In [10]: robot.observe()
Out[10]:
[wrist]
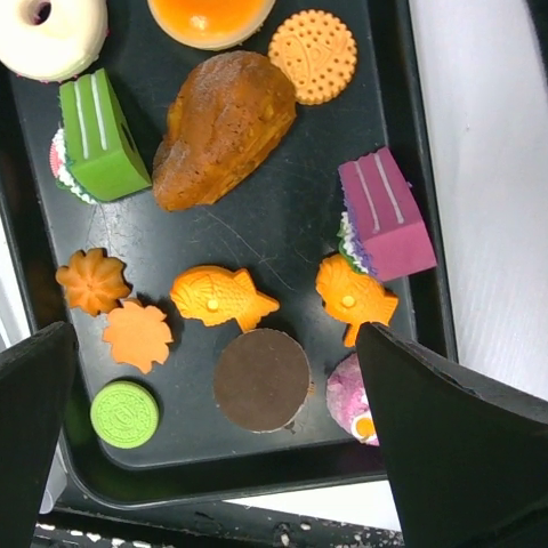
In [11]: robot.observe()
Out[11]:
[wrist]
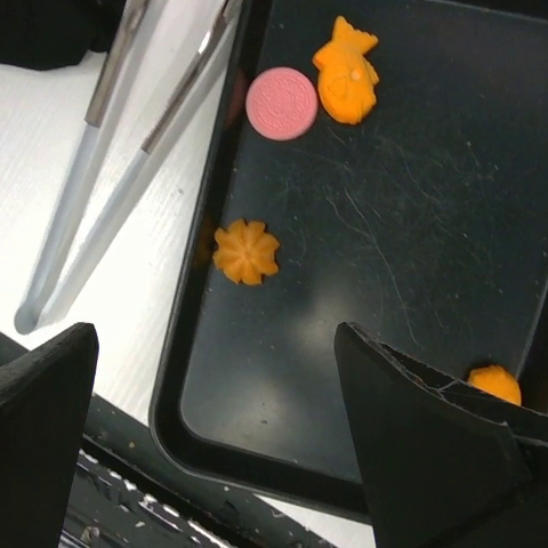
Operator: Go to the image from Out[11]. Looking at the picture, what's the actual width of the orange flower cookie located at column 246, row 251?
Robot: 39 mm or so.
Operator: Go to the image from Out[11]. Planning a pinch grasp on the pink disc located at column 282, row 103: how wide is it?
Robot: roughly 45 mm
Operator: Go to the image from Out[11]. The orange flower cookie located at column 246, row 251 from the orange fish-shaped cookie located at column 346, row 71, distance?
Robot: 125 mm
